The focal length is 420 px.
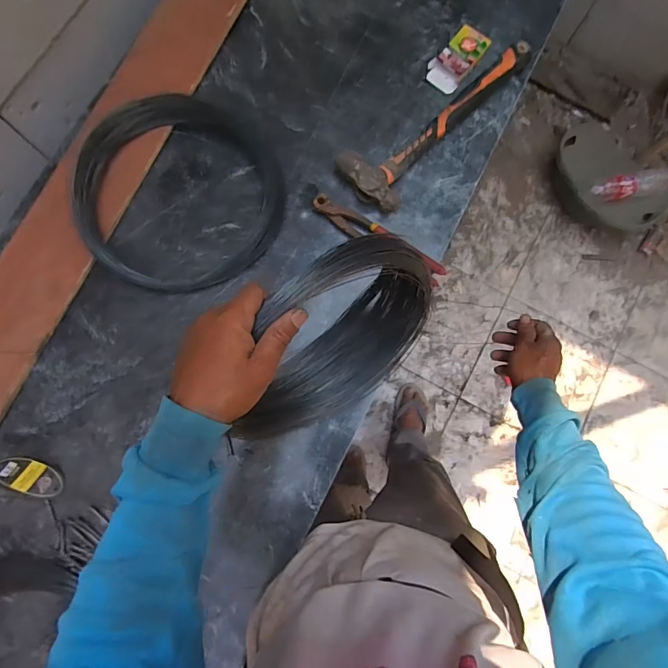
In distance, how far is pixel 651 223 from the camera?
4.570 feet

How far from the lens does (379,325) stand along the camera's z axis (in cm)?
57.5

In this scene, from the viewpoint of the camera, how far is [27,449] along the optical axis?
573mm

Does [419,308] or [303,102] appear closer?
[419,308]

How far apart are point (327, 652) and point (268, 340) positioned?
233 mm

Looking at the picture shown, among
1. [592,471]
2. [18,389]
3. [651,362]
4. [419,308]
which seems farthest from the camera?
[651,362]

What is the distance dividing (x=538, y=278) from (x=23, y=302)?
4.620ft

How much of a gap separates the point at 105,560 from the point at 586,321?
59.34 inches

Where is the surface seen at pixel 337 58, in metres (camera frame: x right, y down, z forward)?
(0.005, -0.451, 0.685)

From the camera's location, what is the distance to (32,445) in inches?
22.64

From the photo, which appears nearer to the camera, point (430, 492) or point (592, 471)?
point (592, 471)

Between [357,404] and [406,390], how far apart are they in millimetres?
772

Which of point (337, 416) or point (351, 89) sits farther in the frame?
point (351, 89)

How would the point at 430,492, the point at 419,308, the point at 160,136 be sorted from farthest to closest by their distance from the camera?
the point at 430,492, the point at 160,136, the point at 419,308

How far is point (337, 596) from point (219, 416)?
201mm

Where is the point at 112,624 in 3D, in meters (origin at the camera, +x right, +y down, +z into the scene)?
(-0.150, 0.197, 0.284)

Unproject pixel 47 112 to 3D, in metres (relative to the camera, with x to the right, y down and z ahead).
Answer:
(-0.495, -0.382, 0.723)

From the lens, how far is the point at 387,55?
0.686 metres

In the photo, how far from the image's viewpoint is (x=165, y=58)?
2.202 feet

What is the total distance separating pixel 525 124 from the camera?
149.5 cm

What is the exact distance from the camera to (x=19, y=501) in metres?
0.560

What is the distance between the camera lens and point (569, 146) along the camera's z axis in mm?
1365

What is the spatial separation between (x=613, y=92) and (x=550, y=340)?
1431 mm
